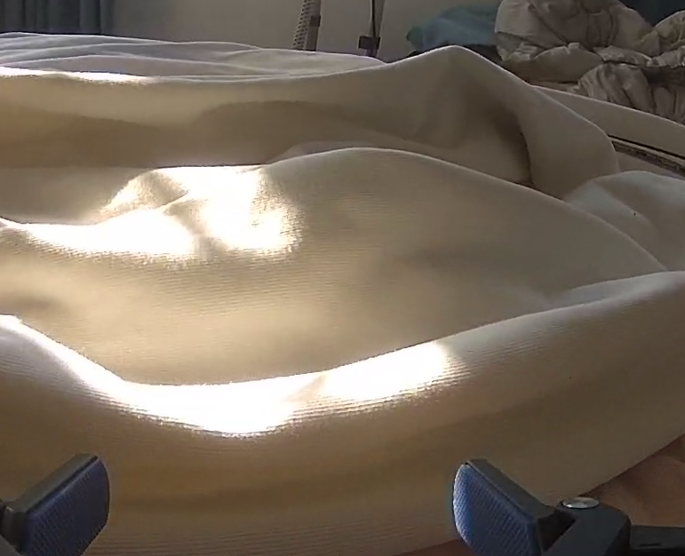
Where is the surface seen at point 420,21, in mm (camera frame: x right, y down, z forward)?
(191, -601, 1476)

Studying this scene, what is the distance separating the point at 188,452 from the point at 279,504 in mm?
34

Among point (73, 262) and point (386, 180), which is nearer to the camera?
point (73, 262)

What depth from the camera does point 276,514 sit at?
192 mm

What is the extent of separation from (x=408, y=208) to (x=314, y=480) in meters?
0.15

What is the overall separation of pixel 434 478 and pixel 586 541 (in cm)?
13.6

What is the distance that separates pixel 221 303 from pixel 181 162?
4.91 inches

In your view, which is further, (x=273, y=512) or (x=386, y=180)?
(x=386, y=180)

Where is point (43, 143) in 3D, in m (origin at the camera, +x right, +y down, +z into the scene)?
(-0.163, -0.076, 0.335)

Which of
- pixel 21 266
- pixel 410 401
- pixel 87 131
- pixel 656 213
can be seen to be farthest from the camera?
pixel 656 213

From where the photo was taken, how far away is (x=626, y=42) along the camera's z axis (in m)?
1.30

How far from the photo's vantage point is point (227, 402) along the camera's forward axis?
0.646 ft

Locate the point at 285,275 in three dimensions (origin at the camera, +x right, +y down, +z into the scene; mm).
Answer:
(-23, -1, 272)

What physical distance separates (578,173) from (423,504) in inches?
12.77

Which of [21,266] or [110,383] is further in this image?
[21,266]

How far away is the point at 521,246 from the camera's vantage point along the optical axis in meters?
0.32

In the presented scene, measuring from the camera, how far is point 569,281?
12.73 inches

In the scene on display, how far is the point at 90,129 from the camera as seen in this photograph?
34.0 centimetres

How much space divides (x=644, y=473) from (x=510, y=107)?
250 mm

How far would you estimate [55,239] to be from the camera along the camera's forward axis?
0.26m

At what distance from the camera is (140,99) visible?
34.3 centimetres

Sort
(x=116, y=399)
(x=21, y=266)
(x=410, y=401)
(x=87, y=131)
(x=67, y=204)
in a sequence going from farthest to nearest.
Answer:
(x=87, y=131), (x=67, y=204), (x=21, y=266), (x=410, y=401), (x=116, y=399)

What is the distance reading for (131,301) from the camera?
9.92 inches
